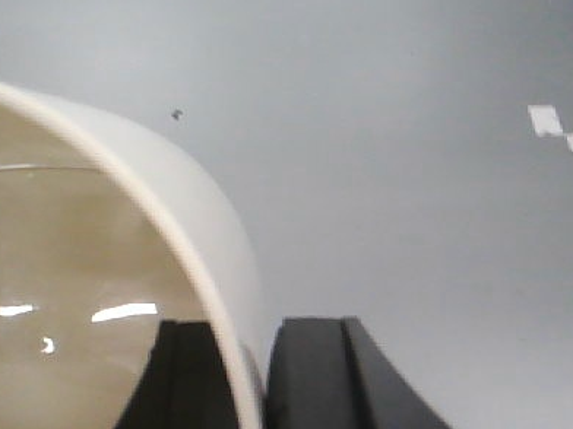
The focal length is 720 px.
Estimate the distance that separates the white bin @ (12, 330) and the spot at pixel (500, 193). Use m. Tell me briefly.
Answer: Roughly 1.16 m in a straight line.
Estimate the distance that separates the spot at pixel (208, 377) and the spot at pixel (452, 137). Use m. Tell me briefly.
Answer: Roughly 1.27 m in a straight line.
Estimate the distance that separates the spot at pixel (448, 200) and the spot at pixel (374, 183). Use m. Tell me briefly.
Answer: Roughly 0.13 m in a straight line.
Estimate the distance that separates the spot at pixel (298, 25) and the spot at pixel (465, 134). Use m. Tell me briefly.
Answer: Roughly 0.43 m in a straight line.
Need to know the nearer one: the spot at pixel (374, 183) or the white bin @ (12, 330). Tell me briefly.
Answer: The white bin @ (12, 330), by the look of it.
